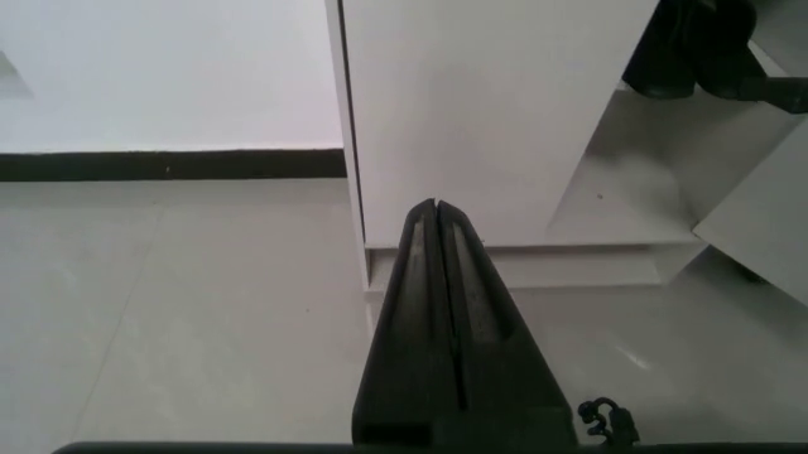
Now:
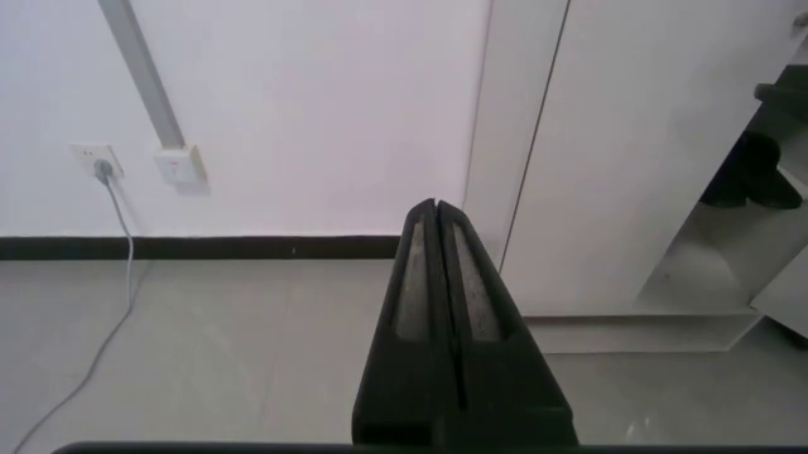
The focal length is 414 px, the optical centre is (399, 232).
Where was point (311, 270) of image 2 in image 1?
[187, 192]
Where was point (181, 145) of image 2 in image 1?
out of view
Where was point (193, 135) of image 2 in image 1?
out of view
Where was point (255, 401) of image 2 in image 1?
[92, 347]
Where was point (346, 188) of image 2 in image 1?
[204, 85]
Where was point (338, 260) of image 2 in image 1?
[223, 180]
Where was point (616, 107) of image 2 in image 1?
out of view
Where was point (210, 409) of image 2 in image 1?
[36, 356]
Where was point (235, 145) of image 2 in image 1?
[33, 22]
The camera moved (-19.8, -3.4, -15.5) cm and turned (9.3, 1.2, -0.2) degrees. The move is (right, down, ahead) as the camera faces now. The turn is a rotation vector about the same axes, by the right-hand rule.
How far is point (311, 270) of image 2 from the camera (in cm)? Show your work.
Same point in image 1: (187, 192)
Lens distortion: small
Without the rotation = (187, 192) rotated by (-9.3, -1.2, 0.2) degrees = (177, 259)
Parallax in x = 177 - 311 = -134 px
Pixels from centre = 177 - 399 = -222 px
Depth = (focal length * move right - pixels from centre * move ahead) / parallax = (414 * (-19.8) - (-222) * (-15.5)) / (-134) = (-8197.2 - 3441) / (-134) = -11638.2 / (-134) = 86.9 cm
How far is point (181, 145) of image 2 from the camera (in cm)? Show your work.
Same point in image 1: out of view, so can't triangulate
Depth ≈ 69.8 cm
